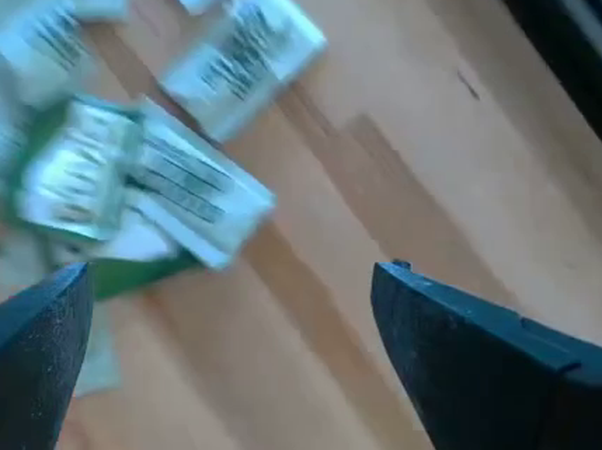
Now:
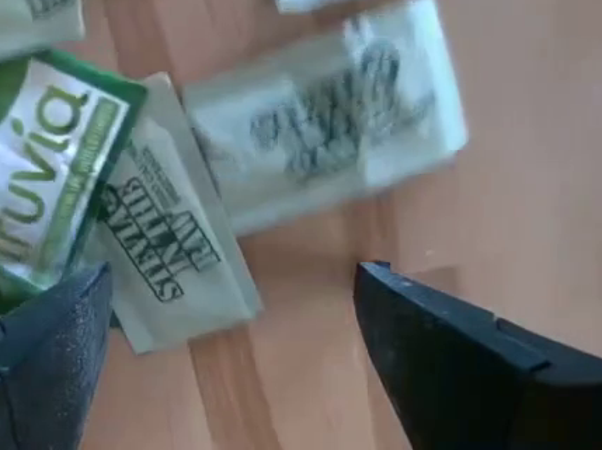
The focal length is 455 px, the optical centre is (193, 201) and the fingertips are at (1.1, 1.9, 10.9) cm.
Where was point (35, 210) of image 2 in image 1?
[91, 187]
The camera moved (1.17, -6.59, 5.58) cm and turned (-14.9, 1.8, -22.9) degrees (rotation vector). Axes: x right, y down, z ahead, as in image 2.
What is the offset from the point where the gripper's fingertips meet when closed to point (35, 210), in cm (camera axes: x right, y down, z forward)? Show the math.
Match in image 1: (91, 187)
Lens distortion: small
With the camera's turn undone = (91, 187) rotated by (14.9, -1.8, 22.9) degrees = (109, 22)
Disparity in y = 22 - 210 = -188 px
Pixels from centre = 22 - 201 = -179 px
Depth = (focal length · move down - pixels from centre · move ahead) / disparity = (455 · (-6.59) - (-179) · 5.58) / (-188) = (-2998.45 - (-998.82)) / (-188) = -1999.63 / (-188) = 10.6 cm
Right of the camera = (x - centre x) · depth / focal length = (35 - 193) · 10.6 / 455 = -3.7 cm
Down from the camera = (y - centre y) · depth / focal length = (210 - 201) · 10.6 / 455 = 0.2 cm
From the fingertips = (right, down, depth) - fingertips = (-3.7, 0.2, 10.6) - (1.1, 1.9, 10.9) = (-4.8, -1.7, -0.3) cm
Between the fingers? maybe
